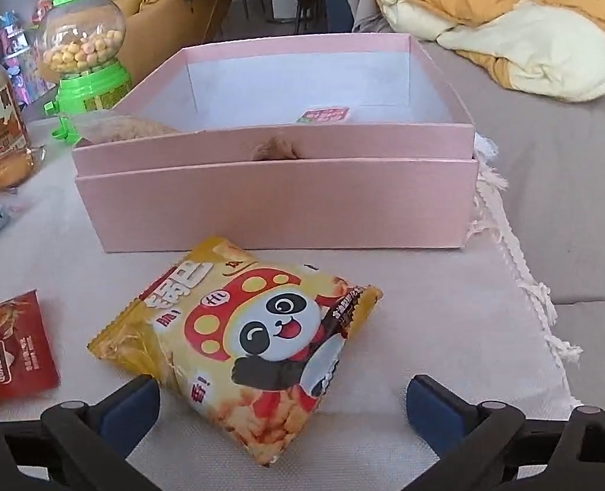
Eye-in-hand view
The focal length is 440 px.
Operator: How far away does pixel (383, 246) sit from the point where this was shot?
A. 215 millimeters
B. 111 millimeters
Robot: A. 215 millimeters
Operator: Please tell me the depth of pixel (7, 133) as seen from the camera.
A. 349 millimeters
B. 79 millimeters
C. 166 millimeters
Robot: A. 349 millimeters
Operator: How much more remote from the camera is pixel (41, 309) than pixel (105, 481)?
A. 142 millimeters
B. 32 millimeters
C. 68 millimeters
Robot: A. 142 millimeters
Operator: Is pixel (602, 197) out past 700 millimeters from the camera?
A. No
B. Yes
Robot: A. No
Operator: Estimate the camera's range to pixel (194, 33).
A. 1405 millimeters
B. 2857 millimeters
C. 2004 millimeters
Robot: A. 1405 millimeters
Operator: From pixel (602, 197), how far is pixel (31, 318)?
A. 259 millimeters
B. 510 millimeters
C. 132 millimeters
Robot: B. 510 millimeters
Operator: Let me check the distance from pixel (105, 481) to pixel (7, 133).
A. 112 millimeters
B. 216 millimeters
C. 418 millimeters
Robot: C. 418 millimeters
